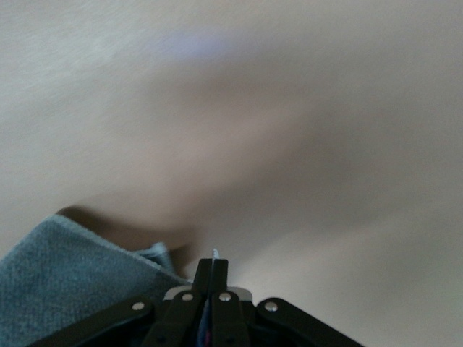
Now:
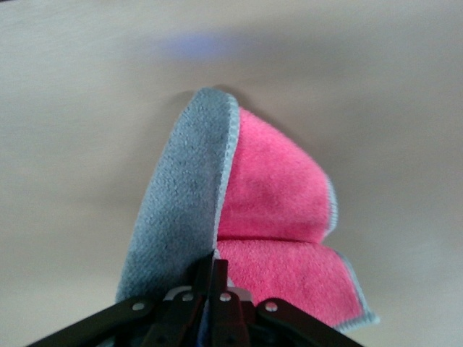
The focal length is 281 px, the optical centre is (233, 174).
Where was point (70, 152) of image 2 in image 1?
[220, 30]
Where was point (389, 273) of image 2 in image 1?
out of view
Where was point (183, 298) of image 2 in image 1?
on the gripper
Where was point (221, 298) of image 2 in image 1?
on the gripper
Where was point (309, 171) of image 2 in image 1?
out of view
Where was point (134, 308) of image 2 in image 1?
on the gripper
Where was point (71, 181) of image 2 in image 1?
[221, 69]
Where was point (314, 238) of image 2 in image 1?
out of view
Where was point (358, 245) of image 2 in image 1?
out of view
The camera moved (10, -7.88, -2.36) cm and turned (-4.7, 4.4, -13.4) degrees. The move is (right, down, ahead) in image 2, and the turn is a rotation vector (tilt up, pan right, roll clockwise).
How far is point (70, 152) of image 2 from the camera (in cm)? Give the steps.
Match in image 1: (220, 30)
Lens distortion: small
Without the rotation = (220, 30) rotated by (4.7, -4.4, 13.4) degrees = (236, -2)
Disparity in x = 236 - 70 = 166 px
Pixels from centre = 236 - 233 = 3 px
Depth = (focal length * move right - pixels from centre * move ahead) / disparity = (281 * 10 - 3 * (-2.36)) / 166 = (2810 - (-7.08)) / 166 = 2817.08 / 166 = 17.0 cm
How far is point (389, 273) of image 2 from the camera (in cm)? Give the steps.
Match in image 1: out of view, so can't triangulate
Depth by eye ≈ 24.6 cm
